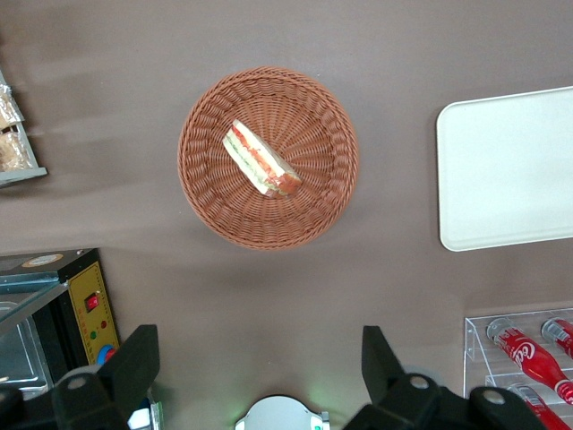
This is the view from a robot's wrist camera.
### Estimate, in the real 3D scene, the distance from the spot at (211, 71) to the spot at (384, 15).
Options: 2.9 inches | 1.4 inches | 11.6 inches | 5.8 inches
11.6 inches

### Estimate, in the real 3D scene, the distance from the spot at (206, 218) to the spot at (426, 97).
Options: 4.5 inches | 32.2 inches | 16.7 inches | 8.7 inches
16.7 inches

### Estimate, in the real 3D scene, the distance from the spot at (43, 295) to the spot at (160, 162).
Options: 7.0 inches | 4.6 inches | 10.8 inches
10.8 inches

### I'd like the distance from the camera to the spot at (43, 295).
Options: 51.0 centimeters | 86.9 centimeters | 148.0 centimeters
51.0 centimeters

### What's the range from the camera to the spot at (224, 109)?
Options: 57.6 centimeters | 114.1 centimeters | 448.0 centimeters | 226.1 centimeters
57.6 centimeters

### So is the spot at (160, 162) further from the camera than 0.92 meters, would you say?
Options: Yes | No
No

